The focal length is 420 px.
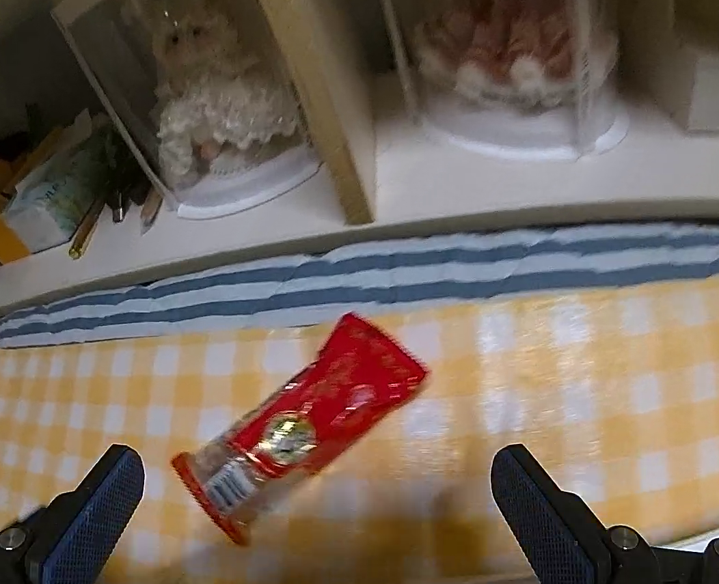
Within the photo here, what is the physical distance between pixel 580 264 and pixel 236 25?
25.7 cm

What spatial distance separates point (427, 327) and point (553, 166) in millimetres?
151

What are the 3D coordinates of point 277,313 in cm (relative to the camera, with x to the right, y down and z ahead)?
(-4.6, 1.2, 23.3)

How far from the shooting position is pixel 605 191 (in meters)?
0.233

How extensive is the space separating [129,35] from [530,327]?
1.045ft

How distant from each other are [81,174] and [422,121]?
355 millimetres

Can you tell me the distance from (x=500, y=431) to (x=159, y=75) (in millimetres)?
315

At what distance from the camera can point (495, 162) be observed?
0.877 ft

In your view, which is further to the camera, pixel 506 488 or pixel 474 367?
pixel 474 367

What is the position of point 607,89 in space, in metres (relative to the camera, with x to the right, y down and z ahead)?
(0.183, -0.149, 0.242)

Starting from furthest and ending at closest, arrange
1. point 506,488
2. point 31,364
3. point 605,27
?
point 31,364
point 605,27
point 506,488

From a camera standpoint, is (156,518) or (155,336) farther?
(155,336)

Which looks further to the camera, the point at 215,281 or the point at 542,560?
the point at 215,281

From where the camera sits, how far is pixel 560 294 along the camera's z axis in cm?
19.4

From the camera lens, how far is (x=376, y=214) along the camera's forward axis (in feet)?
0.855

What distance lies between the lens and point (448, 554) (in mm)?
151

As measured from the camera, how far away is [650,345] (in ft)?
0.554

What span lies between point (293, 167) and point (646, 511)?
0.308m

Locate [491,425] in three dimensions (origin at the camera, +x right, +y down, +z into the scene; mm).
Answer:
(61, 59, 176)

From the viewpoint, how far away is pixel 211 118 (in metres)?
0.268

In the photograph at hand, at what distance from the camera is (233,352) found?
226mm

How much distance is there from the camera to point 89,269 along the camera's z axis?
324 millimetres

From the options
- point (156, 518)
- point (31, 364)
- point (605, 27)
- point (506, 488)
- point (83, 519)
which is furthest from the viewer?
point (31, 364)
